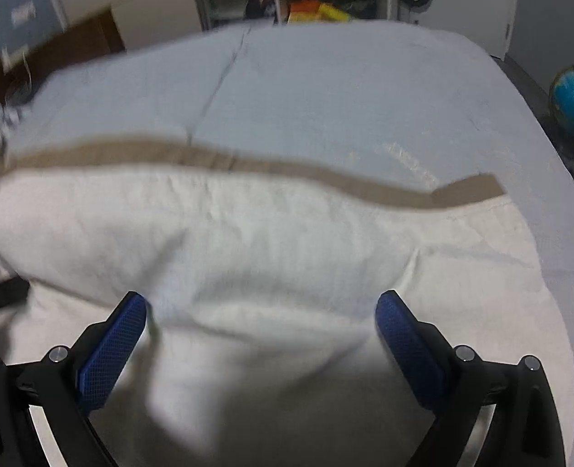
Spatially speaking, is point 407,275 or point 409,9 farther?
point 409,9

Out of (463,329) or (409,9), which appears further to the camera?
(409,9)

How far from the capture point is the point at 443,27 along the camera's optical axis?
1.239 metres

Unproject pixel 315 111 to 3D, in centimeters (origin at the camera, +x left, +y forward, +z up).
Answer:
(-4.3, 37.1, 17.1)

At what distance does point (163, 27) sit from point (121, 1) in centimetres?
30.6

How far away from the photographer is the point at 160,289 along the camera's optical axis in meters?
0.117

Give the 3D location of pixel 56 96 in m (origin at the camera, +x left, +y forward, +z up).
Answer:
(0.777, 0.625, 0.458)

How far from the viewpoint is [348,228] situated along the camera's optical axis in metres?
0.124

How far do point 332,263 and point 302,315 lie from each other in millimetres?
27

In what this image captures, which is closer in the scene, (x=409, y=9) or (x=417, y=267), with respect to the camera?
(x=417, y=267)

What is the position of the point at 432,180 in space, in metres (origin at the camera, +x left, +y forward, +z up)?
(-0.163, 0.280, 0.056)

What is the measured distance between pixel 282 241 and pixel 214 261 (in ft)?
0.097

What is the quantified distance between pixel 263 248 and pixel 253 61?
0.518m

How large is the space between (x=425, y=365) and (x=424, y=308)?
4.9cm

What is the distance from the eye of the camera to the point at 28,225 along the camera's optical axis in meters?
0.108

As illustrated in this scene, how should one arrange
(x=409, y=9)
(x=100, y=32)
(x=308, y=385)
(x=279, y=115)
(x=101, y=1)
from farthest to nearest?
(x=409, y=9), (x=101, y=1), (x=100, y=32), (x=279, y=115), (x=308, y=385)

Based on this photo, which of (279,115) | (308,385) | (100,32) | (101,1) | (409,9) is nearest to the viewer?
(308,385)

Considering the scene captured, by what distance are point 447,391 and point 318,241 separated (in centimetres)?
7.9

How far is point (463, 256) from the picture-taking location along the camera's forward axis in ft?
0.431

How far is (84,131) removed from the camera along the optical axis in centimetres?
44.6

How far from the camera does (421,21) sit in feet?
4.120

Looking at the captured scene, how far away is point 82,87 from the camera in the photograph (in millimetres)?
607

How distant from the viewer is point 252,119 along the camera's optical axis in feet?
1.243
